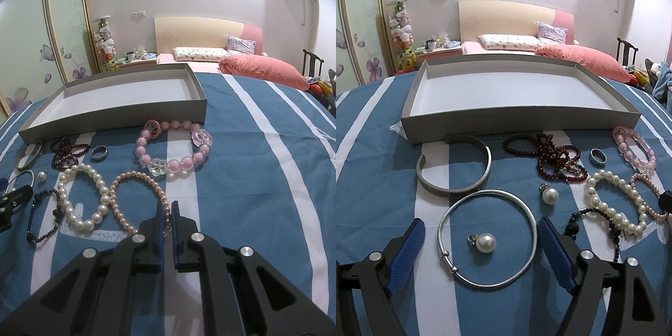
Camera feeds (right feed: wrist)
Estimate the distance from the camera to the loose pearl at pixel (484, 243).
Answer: 10.1 cm.
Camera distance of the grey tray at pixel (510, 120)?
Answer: 16.5 cm.
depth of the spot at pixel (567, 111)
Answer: 17.1 cm.
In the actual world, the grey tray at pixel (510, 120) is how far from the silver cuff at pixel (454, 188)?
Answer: 8.3 cm.
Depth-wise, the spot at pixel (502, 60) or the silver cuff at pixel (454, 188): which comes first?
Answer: The silver cuff at pixel (454, 188).
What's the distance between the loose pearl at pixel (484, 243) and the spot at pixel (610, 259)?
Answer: 10.2 cm.
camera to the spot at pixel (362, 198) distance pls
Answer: 11.6 cm.
